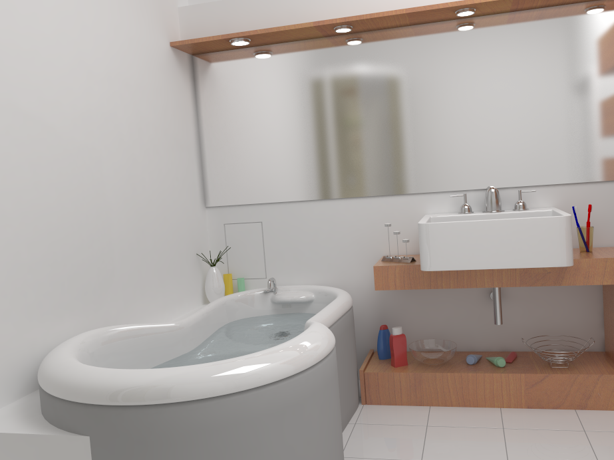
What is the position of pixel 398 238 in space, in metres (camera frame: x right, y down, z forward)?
(0.50, 0.05, 3.23)

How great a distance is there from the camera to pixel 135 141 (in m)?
2.80

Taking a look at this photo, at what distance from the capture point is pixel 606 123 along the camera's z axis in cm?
289

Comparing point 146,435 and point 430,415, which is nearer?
point 146,435

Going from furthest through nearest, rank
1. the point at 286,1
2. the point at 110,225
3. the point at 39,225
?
the point at 286,1 > the point at 110,225 > the point at 39,225

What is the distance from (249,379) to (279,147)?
6.22 feet

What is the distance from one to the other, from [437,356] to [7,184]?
2048 millimetres

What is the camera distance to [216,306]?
9.91 feet

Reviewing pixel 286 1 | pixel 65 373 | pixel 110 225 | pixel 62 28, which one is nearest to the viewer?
pixel 65 373

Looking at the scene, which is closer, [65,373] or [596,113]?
[65,373]

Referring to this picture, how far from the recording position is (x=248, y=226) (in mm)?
3450

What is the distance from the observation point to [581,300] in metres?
3.01

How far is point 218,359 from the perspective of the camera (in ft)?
8.13

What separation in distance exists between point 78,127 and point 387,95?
1582 millimetres

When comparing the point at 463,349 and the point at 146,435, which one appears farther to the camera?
the point at 463,349

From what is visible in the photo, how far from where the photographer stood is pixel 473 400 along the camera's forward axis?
2851 mm

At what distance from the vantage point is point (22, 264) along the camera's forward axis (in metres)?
2.07

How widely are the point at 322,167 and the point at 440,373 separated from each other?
126 cm

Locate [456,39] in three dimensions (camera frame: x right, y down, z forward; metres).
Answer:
(0.78, -0.99, 3.03)

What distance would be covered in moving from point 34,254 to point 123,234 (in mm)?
566

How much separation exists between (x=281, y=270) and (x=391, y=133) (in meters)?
1.00

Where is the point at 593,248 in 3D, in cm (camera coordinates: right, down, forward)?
(143, 9, 292)

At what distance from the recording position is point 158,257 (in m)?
2.96
